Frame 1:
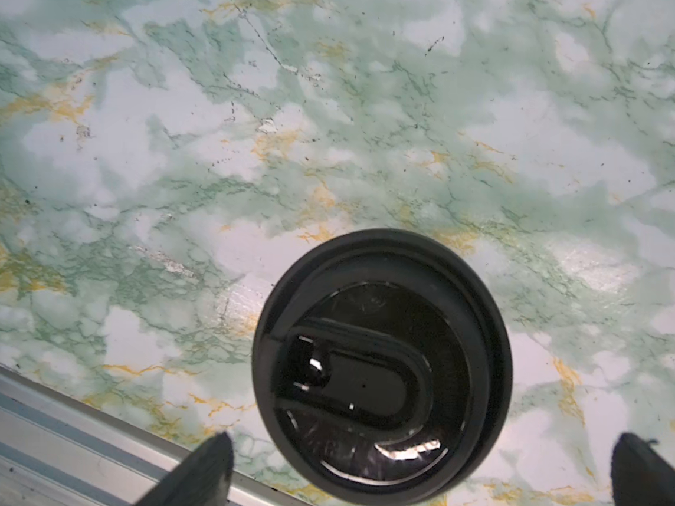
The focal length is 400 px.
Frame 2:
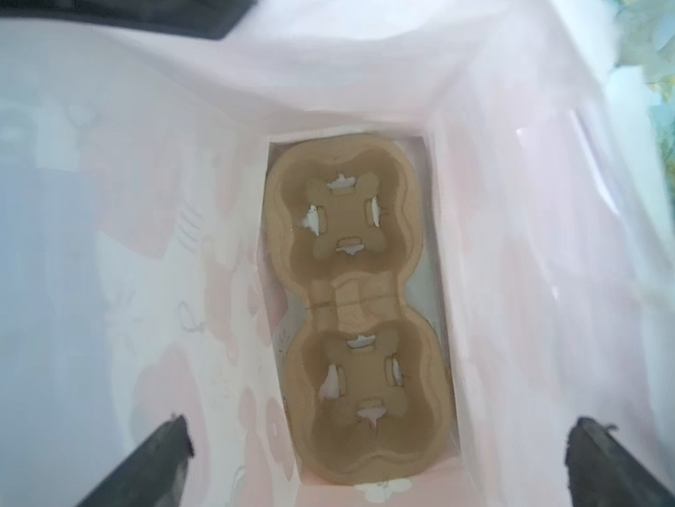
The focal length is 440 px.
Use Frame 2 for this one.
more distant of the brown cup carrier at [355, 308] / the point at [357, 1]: The brown cup carrier at [355, 308]
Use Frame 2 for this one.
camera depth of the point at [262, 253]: 30.3 centimeters
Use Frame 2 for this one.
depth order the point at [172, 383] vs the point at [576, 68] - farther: The point at [172, 383]
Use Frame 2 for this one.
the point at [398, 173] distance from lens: 29.6 centimeters
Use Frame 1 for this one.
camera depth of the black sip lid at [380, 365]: 12.1 centimeters
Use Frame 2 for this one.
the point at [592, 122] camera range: 8.4 centimeters
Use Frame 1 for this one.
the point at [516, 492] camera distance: 23.3 centimeters
